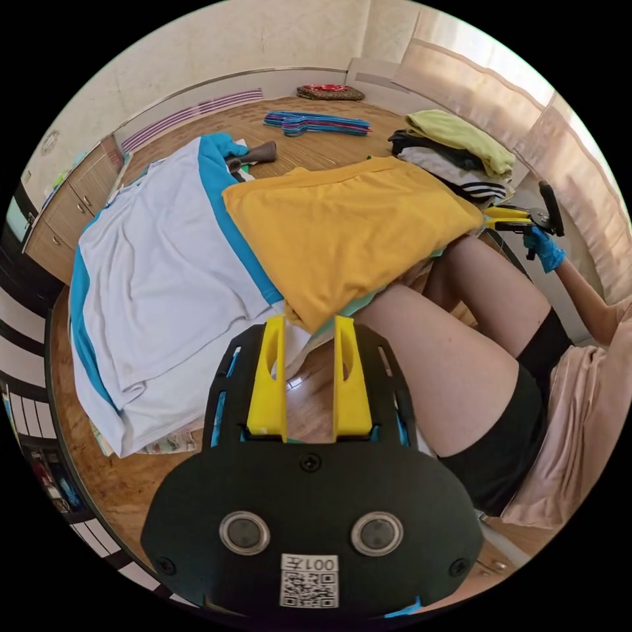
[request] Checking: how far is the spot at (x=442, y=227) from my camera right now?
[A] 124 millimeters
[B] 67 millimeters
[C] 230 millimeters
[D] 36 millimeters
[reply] [C]
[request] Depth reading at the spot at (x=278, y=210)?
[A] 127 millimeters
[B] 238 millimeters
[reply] [B]
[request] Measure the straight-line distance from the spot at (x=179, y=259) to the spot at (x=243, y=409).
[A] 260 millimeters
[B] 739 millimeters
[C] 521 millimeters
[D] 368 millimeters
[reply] [A]
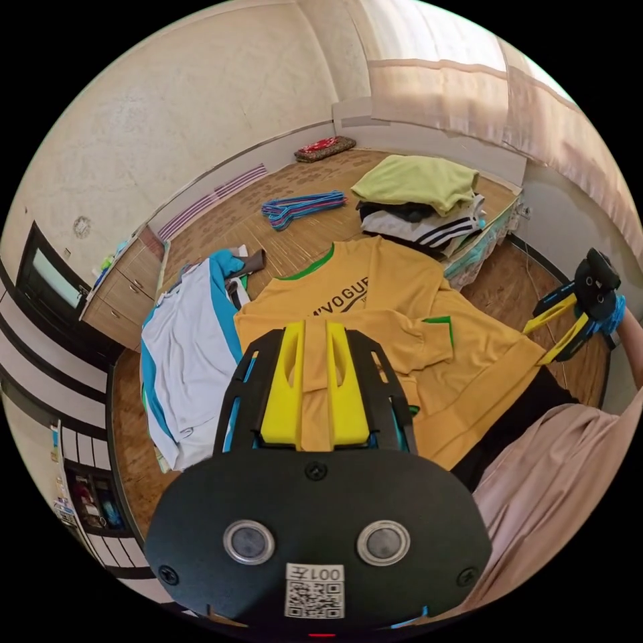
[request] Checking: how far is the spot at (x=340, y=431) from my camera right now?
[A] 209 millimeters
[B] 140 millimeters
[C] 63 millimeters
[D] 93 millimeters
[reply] [C]
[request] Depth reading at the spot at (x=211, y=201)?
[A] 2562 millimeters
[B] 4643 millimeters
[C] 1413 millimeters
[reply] [C]
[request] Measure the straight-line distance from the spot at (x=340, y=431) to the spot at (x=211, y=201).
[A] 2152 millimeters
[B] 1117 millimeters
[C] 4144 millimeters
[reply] [A]
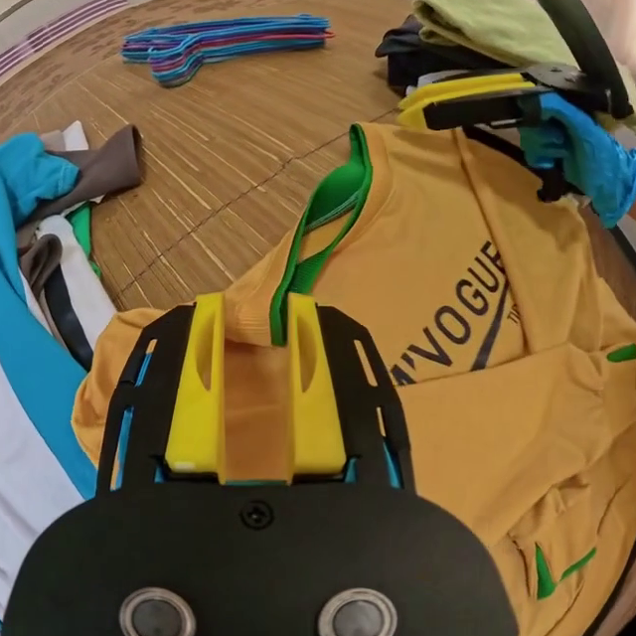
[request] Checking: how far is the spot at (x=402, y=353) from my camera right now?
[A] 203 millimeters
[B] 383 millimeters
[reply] [A]
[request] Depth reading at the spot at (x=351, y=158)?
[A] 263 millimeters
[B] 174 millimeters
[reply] [A]
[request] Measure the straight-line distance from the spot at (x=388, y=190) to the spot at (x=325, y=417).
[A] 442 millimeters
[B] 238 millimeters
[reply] [B]
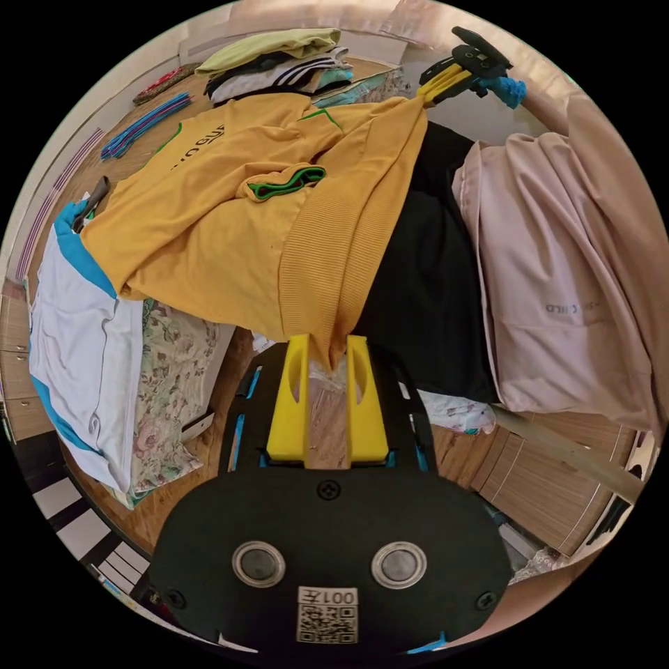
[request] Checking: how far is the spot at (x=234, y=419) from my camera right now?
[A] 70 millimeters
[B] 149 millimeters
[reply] [A]
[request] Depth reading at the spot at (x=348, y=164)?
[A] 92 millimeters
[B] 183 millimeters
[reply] [B]
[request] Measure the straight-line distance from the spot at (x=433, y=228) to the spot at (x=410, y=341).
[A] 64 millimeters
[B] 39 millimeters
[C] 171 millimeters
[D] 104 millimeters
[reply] [D]
